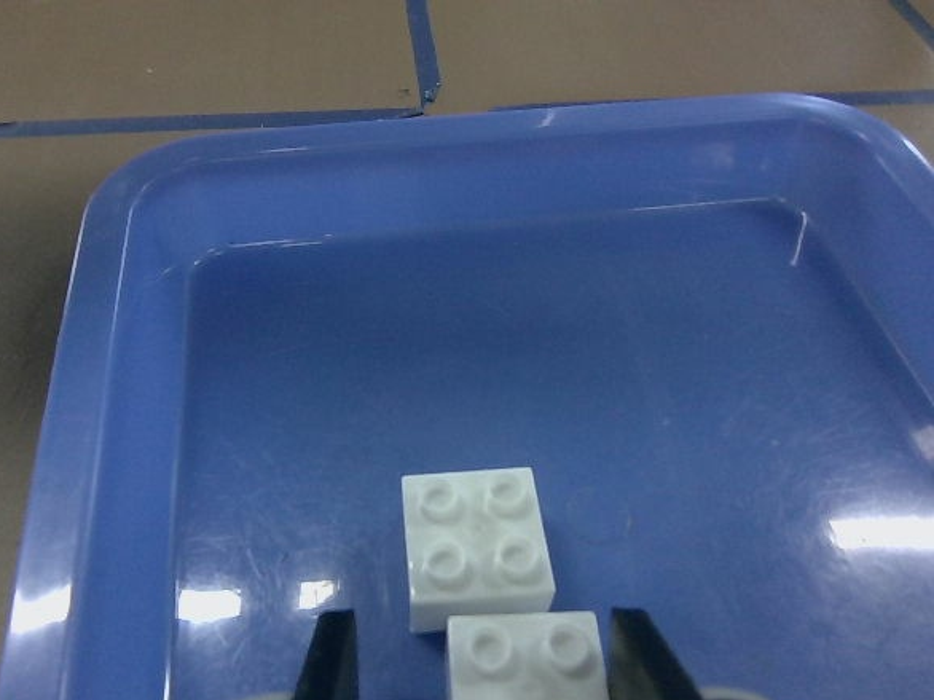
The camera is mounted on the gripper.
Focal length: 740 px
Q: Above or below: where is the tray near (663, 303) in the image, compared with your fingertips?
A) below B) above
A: B
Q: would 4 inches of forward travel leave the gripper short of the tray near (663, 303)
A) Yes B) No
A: B
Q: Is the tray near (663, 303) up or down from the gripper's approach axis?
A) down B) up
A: B
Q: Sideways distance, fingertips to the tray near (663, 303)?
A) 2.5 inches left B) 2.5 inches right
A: B
